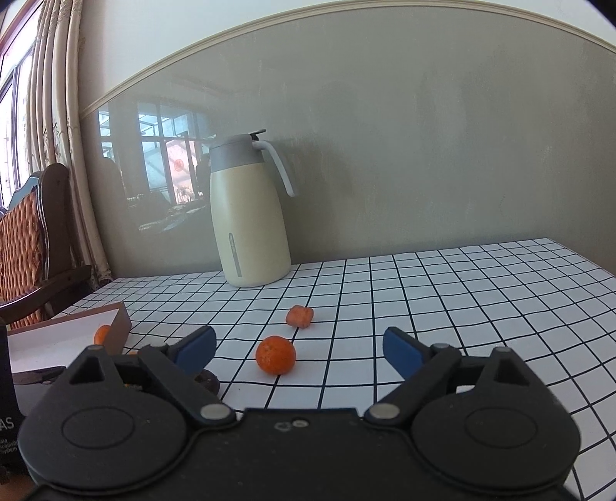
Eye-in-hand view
Input: please estimate depth for the point at (311, 57)
(Unit: centimetres) Just the number.
Output: 48.4
Input: I need the actual distance from the point at (311, 57) to the point at (321, 335), not the on-screen one. (Unit: centimetres) Just the number.
Output: 53.0
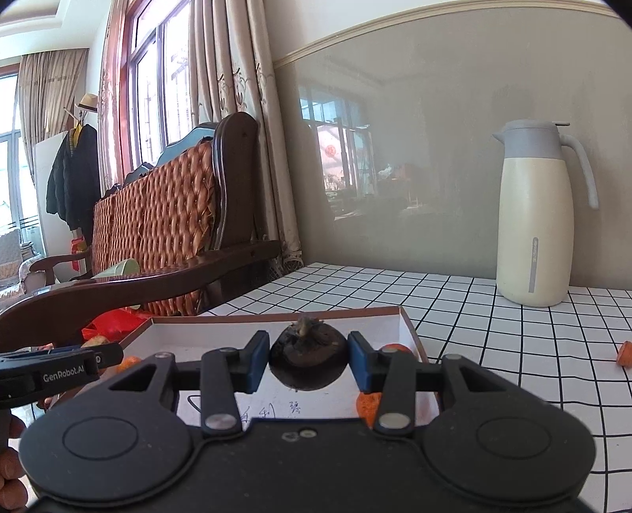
Input: please estimate depth for the point at (470, 245)
(Unit: centimetres) Just the number.
Output: 50.5
Input: I need the actual distance from the point at (275, 289) to the point at (470, 245), not the on-screen one. (Unit: centimetres) Just the number.
Output: 38.8
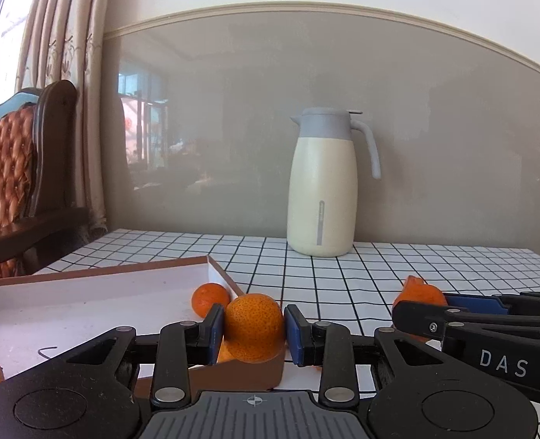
Input: please estimate depth for the point at (439, 153)
(Unit: centimetres) Just the number.
Output: 58.8
Input: I need the actual distance from the point at (299, 62) to the point at (11, 311), not the on-screen one. (Unit: centimetres) Just the number.
Output: 70.2
